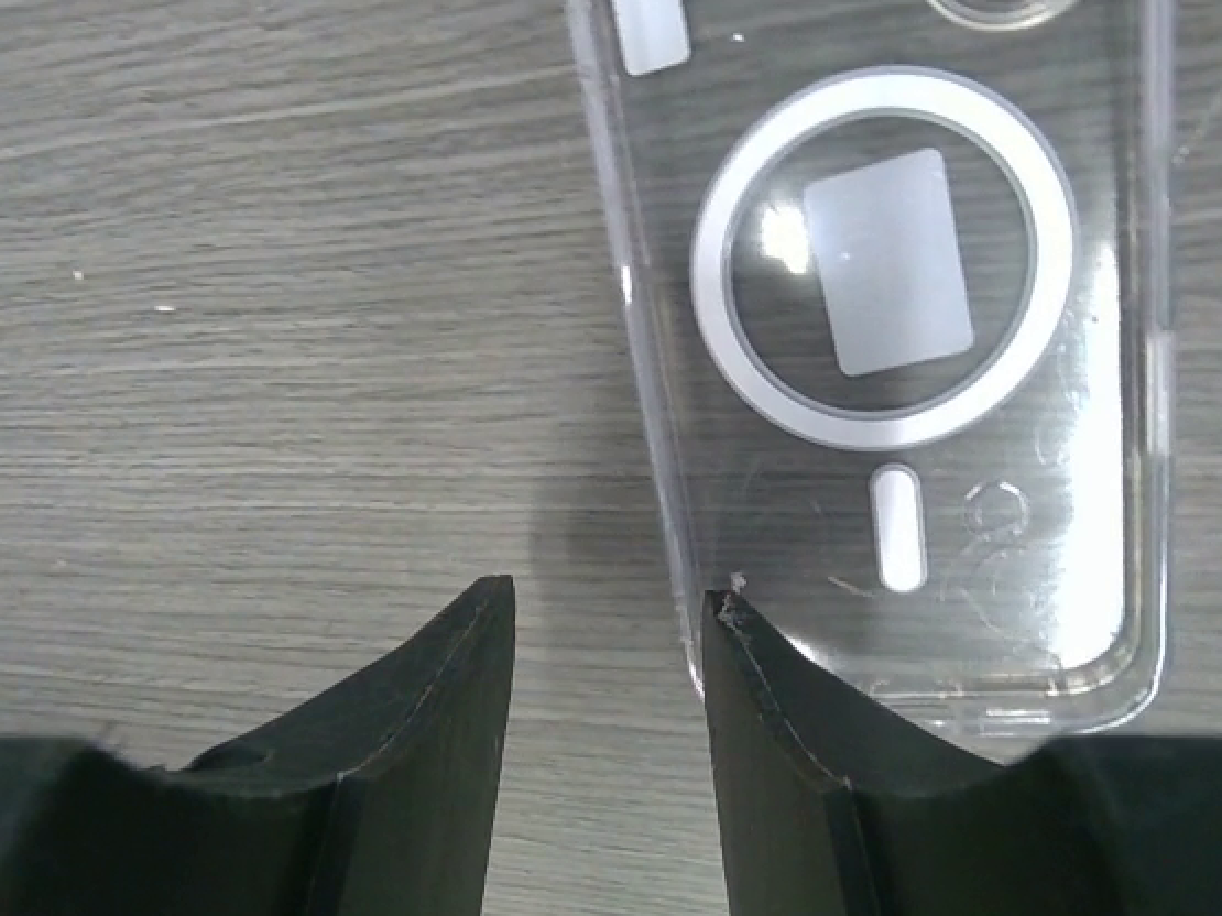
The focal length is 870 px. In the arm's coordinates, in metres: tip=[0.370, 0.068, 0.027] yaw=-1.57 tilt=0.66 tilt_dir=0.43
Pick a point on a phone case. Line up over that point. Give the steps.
Phone case: at (888, 188)
Where the gripper would land: (626, 583)
Error right in the picture ≈ 0.040 m
Error up in the picture ≈ 0.069 m
Picture right, in the arm's axes = (cos(yaw), sin(yaw)) = (cos(-1.57), sin(-1.57)) = (0.001, -1.000)
Picture up, in the arm's axes = (-sin(yaw), cos(yaw)) = (1.000, 0.001)
Move = error right * picture right + error up * picture up = 0.040 * (0.001, -1.000) + 0.069 * (1.000, 0.001) = (0.069, -0.040) m
New position = tip + move = (0.370, 0.068) + (0.069, -0.040) = (0.439, 0.028) m
Distance to move = sqrt(0.069^2 + (-0.040)^2) = 0.080 m
Already lined up (within 0.02 m)? 0.080 >= 0.02, so no
